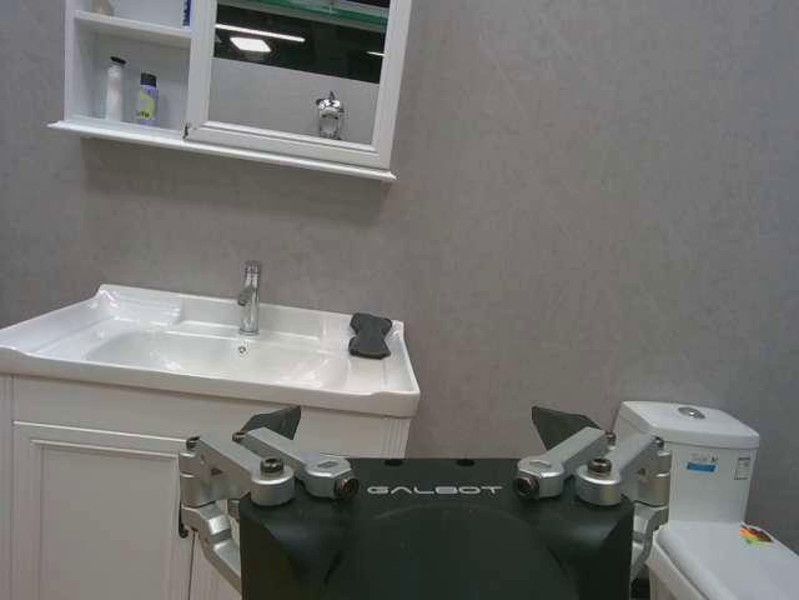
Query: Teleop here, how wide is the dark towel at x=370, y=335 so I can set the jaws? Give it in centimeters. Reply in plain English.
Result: The width of the dark towel at x=370, y=335 is 8.2 cm.
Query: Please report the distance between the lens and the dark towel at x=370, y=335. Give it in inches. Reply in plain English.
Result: Along the camera's viewing axis, the dark towel at x=370, y=335 is 48.6 in out.
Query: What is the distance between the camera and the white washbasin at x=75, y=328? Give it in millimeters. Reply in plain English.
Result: The estimated depth of the white washbasin at x=75, y=328 from the camera is 1083 mm.
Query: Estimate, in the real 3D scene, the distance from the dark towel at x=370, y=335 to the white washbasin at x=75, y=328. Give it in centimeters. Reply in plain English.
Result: The vector from the dark towel at x=370, y=335 to the white washbasin at x=75, y=328 has a length of 67.2 cm.
